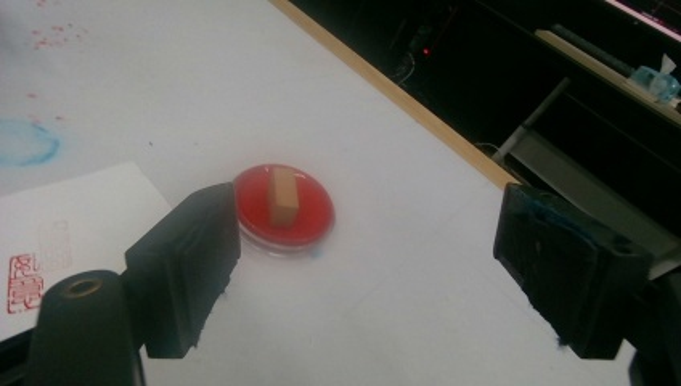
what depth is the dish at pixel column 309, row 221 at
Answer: 25.1 centimeters.
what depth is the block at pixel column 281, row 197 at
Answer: 22.5 centimeters.
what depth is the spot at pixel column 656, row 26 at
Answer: 117.5 centimeters.
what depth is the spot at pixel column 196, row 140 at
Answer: 28.4 centimeters.
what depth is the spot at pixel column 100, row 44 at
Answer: 32.4 centimeters.
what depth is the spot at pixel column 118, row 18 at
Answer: 36.4 centimeters.
